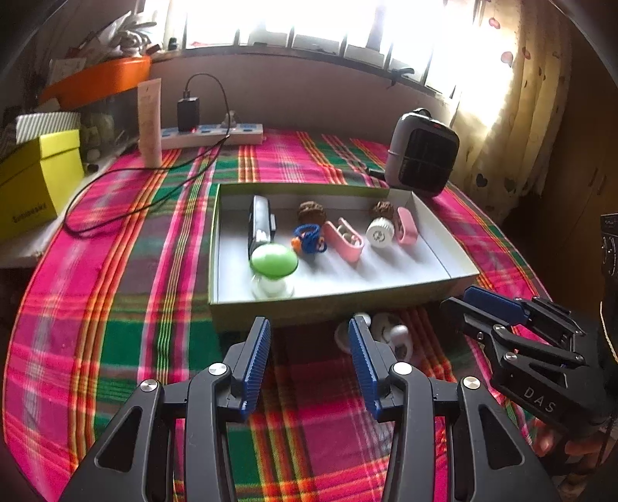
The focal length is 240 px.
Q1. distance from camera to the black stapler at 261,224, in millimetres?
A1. approx. 197 millimetres

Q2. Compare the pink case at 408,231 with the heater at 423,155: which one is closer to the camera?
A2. the pink case

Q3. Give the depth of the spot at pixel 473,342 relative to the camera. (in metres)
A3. approx. 0.179 metres

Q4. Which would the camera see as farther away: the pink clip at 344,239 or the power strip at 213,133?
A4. the power strip

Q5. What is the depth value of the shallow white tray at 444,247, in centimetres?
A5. approx. 24.1 centimetres

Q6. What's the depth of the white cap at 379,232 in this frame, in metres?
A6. approx. 0.232 metres

